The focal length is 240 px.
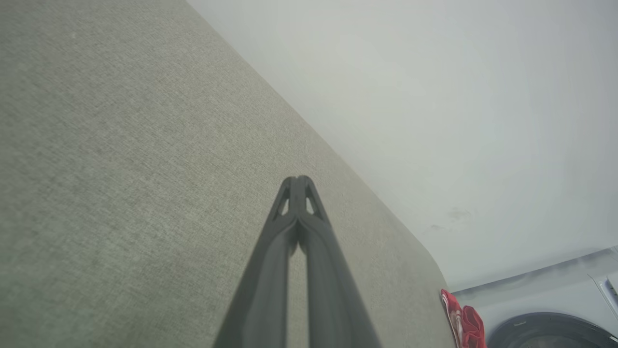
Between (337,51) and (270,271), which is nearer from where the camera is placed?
(270,271)

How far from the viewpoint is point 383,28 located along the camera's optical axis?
521 millimetres

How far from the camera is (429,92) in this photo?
0.59 m

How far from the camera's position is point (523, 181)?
711 mm

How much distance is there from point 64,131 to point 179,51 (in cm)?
16.5

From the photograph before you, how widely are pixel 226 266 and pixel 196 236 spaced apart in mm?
34

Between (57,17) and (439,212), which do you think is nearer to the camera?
(57,17)

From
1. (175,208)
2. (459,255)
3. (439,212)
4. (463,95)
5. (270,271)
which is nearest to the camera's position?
(270,271)

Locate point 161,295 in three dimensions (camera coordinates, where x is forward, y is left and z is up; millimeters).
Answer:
(147, 95, -83)

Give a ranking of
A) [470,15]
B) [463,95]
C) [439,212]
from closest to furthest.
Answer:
[470,15], [463,95], [439,212]

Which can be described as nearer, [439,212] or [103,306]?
[103,306]

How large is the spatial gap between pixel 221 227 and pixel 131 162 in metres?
0.08

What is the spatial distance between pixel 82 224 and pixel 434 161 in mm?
771

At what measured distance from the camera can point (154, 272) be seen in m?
0.15

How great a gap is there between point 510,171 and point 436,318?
0.53 m

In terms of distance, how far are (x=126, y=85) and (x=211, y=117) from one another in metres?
0.08

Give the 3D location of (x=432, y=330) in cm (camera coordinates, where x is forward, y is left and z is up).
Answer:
(39.1, -20.9, -27.9)

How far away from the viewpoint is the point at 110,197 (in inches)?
5.88

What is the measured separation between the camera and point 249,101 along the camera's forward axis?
0.33 m

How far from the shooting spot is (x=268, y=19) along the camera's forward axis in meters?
0.54

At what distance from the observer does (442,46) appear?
0.53 m

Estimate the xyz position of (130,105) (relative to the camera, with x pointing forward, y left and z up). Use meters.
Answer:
(0.189, 0.147, 0.050)

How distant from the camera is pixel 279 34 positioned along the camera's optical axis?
55.5 centimetres
